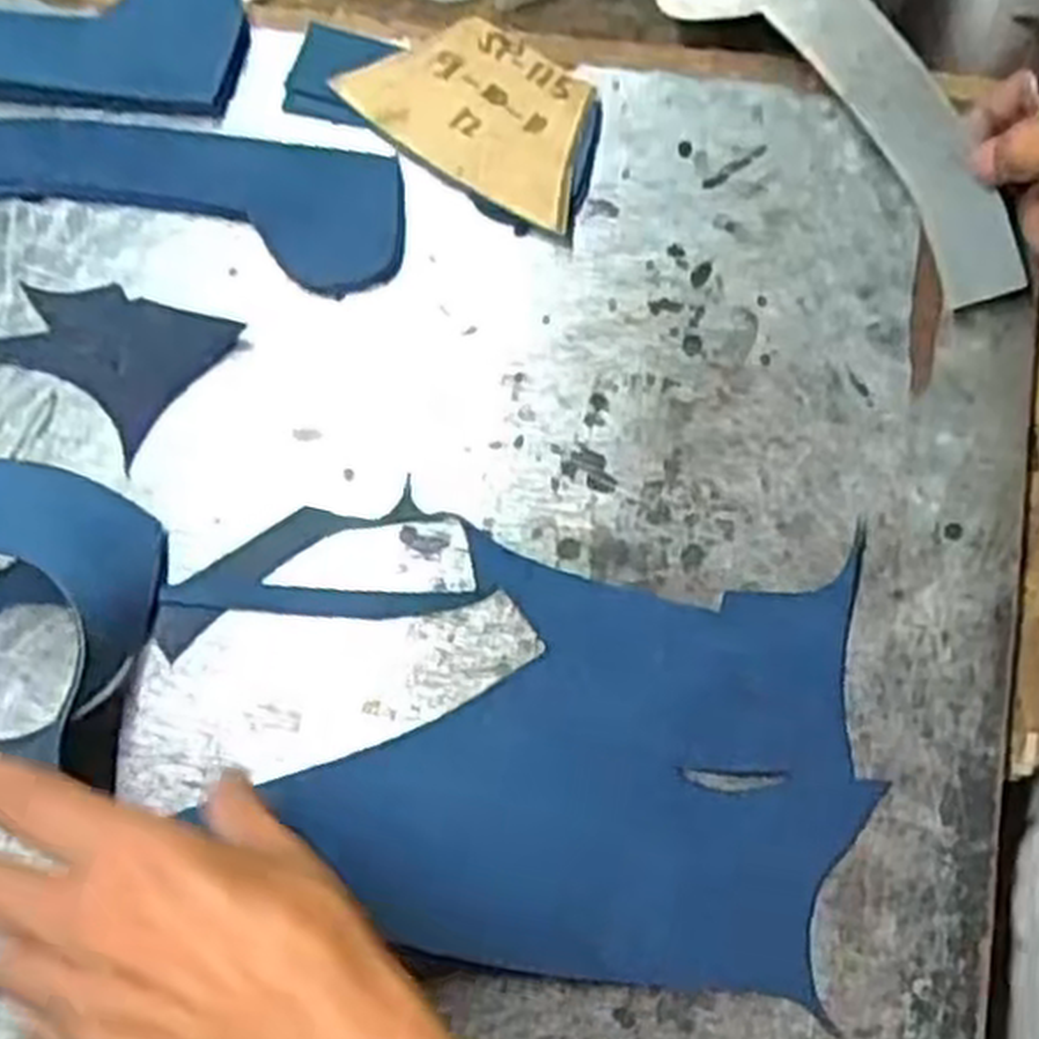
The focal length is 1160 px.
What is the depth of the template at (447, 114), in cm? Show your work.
Edge pixels: (331, 81), (569, 236)
Real size ≈ 12.8 cm
Size in the image = √((569 - 331)² + (236 - 81)²) = 284 px
Distance from the camera = focal length · real size / size in the image = 1160 · 12.8 / 284 = 52.3 cm
